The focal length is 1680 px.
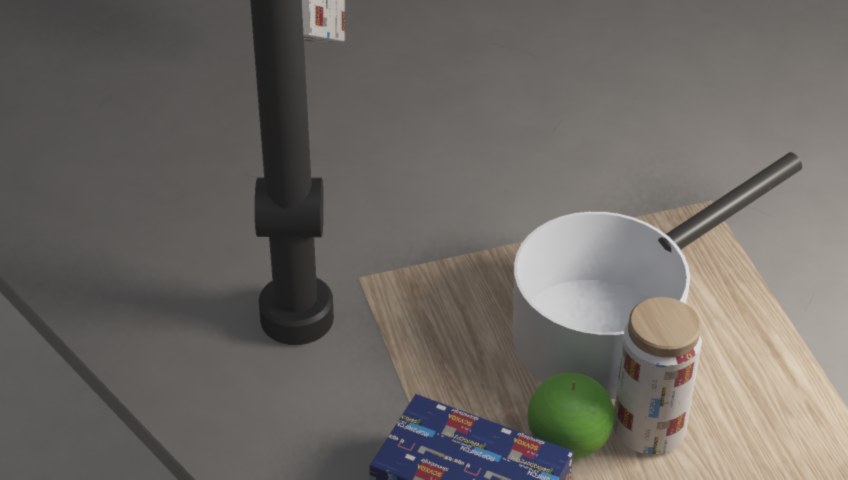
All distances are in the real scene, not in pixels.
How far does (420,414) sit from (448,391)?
0.106 meters

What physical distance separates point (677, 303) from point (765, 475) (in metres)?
0.191

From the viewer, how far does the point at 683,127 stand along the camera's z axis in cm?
193.7

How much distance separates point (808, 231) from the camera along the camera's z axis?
1811mm

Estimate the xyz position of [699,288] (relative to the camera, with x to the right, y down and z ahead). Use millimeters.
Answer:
(286, 50, 1746)

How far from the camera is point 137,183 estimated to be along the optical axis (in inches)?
73.27

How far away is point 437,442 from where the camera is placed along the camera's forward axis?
1515 mm

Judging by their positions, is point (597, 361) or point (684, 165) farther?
point (684, 165)

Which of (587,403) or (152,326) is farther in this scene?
(152,326)

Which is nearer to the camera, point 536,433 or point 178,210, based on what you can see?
point 536,433

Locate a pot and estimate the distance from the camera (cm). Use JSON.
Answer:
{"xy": [607, 279], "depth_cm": 174.5}

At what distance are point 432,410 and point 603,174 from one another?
1.471 feet

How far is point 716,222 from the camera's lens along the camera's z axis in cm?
167.8

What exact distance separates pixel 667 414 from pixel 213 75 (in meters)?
0.752

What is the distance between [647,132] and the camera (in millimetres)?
1930

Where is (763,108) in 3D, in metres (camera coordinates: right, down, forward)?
(0.397, -0.154, 1.963)

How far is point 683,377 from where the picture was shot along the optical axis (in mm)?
1511

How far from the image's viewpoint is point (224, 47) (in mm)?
2042
